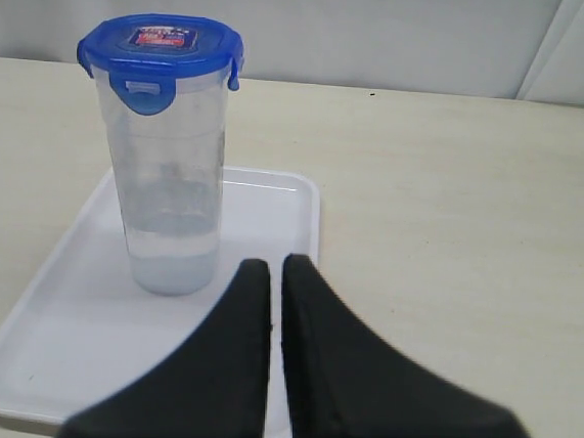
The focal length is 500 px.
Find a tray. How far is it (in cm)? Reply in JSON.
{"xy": [85, 332], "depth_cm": 34.5}
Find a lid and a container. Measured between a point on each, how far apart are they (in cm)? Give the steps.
Lid: at (137, 47), depth ~ 27.1 cm
Container: at (165, 71), depth ~ 25.6 cm
Gap across the image ~ 2.4 cm
Depth gap = 27.1 - 25.6 = 1.5 cm
Distance = sqrt(gap across the image**2 + depth gap**2) = sqrt(2.4**2 + 1.5**2) = 2.8 cm
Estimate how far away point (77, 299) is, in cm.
36.8
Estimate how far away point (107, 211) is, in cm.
45.2
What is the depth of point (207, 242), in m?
0.364
